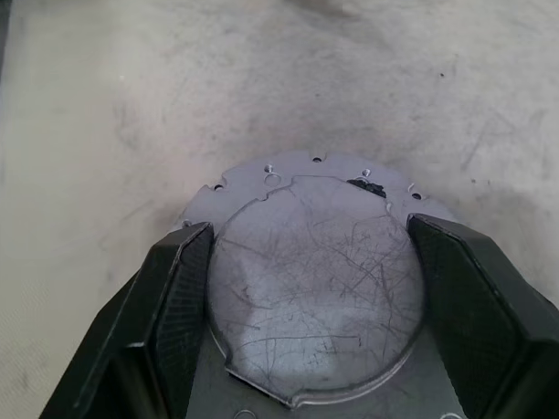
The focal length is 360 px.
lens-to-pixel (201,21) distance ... 6.9 inches
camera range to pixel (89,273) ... 4.5 inches
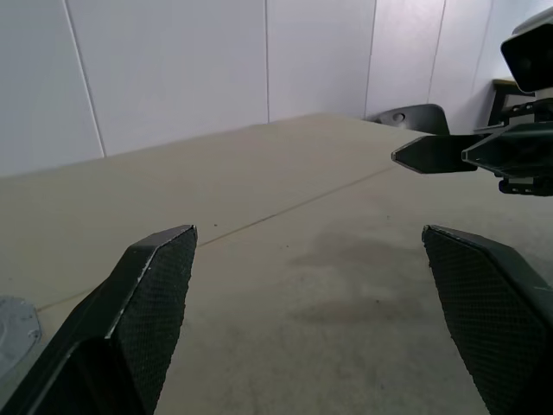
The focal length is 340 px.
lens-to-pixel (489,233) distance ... 13.8 inches
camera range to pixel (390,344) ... 9.0 inches
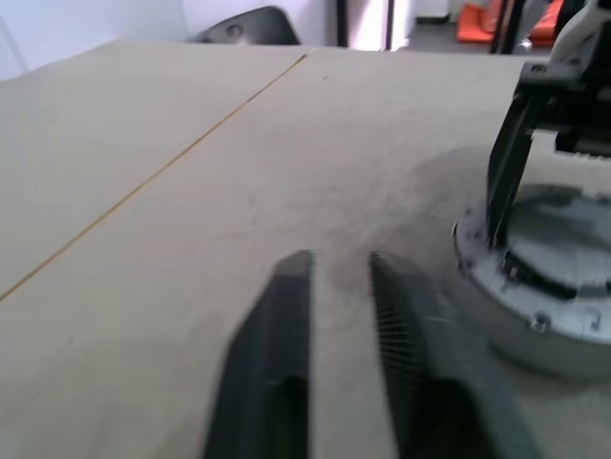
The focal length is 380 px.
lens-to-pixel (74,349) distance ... 6.5 inches
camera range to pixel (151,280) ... 7.8 inches
